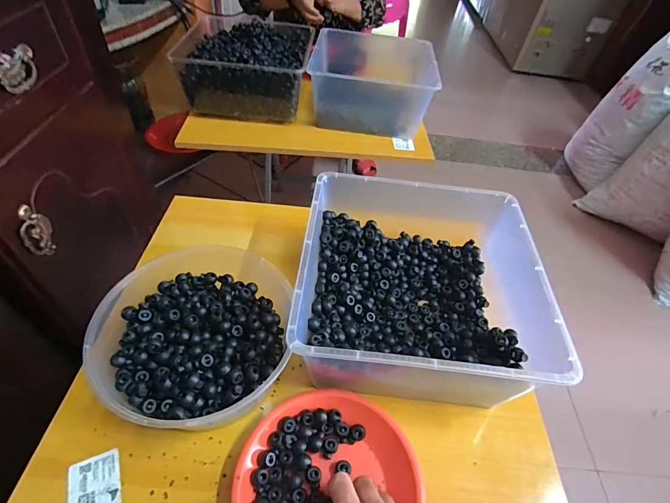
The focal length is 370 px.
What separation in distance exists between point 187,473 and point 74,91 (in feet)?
1.863

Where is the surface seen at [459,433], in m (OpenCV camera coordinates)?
(0.155, 0.226, 0.460)

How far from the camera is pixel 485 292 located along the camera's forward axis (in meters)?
0.574

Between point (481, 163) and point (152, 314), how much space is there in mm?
1503

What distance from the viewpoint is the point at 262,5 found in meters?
1.144

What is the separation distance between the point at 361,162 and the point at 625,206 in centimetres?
94.9

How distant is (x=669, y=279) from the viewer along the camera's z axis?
1153mm

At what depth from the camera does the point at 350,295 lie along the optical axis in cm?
52.6

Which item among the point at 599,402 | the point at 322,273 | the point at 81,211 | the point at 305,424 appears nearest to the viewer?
the point at 305,424

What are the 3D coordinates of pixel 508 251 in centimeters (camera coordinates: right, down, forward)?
(25.1, 0.0, 53.6)

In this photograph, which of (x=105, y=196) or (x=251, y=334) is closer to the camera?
(x=251, y=334)

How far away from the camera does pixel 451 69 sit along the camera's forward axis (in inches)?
101.64

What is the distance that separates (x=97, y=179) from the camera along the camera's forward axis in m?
0.649

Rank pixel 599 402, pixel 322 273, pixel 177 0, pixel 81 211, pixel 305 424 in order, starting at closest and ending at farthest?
1. pixel 305 424
2. pixel 322 273
3. pixel 81 211
4. pixel 599 402
5. pixel 177 0

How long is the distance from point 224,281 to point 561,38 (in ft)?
7.934

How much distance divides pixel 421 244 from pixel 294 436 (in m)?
0.341

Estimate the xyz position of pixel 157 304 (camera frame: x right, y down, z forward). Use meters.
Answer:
(-0.228, 0.068, 0.477)

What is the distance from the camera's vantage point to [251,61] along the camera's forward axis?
787 mm

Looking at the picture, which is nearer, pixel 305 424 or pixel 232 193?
pixel 305 424

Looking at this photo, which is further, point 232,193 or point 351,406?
point 232,193

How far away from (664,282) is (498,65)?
1665 mm

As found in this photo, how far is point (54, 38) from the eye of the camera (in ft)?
1.716

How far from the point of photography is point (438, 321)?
543mm
